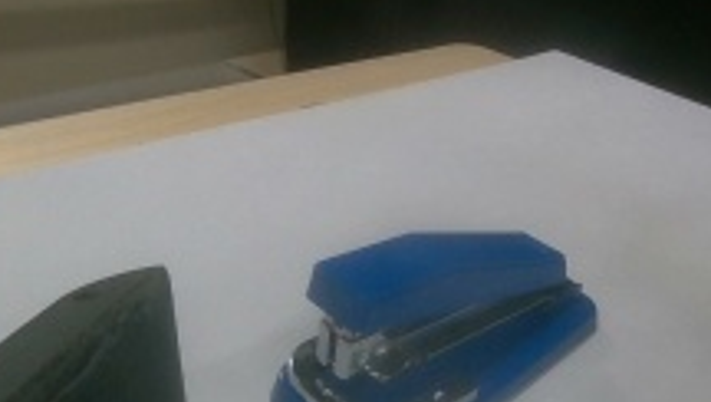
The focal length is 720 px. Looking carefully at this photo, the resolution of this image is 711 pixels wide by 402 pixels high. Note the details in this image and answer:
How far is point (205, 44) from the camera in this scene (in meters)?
1.746

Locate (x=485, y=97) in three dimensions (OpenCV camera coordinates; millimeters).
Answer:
(96, -75, 520)

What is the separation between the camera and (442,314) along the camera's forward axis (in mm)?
229

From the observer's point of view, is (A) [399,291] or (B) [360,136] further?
(B) [360,136]

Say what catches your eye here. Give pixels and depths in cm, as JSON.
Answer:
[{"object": "stapler", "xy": [436, 347], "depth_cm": 23.2}]

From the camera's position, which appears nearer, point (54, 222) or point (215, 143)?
point (54, 222)

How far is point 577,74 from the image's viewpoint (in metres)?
0.598

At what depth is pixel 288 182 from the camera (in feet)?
1.234

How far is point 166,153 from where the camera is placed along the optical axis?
393 mm

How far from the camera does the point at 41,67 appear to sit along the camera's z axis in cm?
149.4

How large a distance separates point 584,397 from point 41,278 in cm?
21.2

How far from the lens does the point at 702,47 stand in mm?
756

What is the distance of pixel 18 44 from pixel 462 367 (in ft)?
4.674

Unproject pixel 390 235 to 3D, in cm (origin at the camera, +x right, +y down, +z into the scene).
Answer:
(1.7, 1.7, 34.1)

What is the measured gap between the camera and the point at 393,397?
219 mm

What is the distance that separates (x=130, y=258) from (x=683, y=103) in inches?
17.77

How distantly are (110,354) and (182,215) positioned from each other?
0.270m

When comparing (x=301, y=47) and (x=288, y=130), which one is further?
(x=301, y=47)
